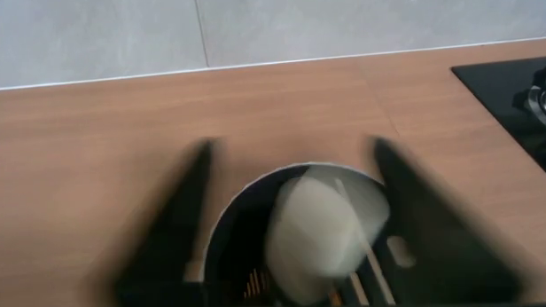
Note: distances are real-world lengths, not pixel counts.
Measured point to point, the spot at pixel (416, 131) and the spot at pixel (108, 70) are 0.562 metres apart.
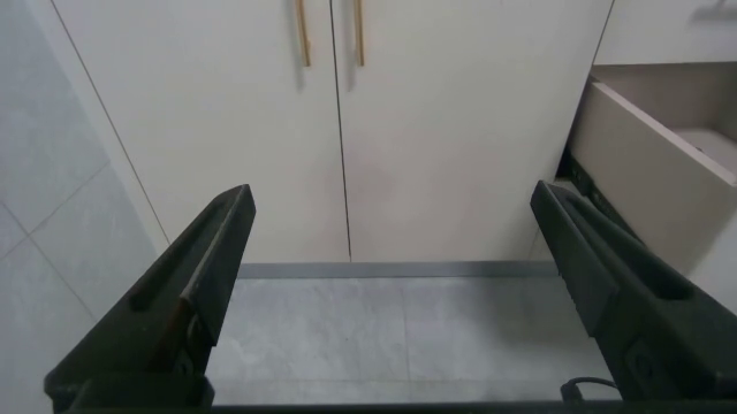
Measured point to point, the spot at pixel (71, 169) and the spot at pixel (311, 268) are 0.532 metres apart.
